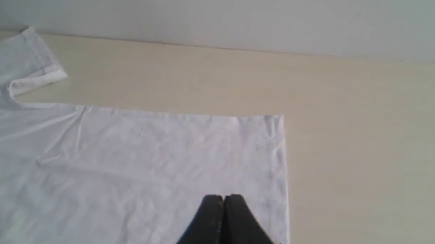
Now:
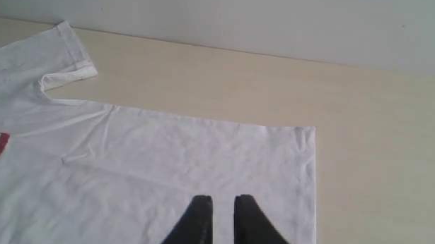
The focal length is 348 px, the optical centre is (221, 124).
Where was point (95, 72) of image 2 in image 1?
[65, 76]
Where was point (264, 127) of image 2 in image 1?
[235, 118]
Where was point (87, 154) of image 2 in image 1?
[61, 156]
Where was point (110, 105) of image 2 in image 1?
[82, 106]
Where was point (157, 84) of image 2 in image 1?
[128, 84]
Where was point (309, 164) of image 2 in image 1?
[279, 150]
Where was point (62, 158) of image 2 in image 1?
[37, 160]
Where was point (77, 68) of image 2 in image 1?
[46, 72]
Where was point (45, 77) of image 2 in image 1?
[13, 83]
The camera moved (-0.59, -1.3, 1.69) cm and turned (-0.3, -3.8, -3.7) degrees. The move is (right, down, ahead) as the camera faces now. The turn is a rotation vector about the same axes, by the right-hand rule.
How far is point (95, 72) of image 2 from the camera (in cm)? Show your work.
Same point in image 1: (65, 76)
Lens distortion: small
Corrected for the turn = (65, 76) rotated by (0.3, 3.8, 3.7) degrees = (95, 66)
Disparity in y = 66 - 72 = -6 px, too small to triangulate
Depth by eye ≈ 56.1 cm
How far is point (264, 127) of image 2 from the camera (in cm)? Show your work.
Same point in image 1: (235, 118)
Lens distortion: small
Corrected for the turn = (235, 118) rotated by (0.3, 3.8, 3.7) degrees = (259, 118)
Disparity in y = 118 - 127 = -9 px, too small to triangulate
Depth by eye ≈ 47.6 cm
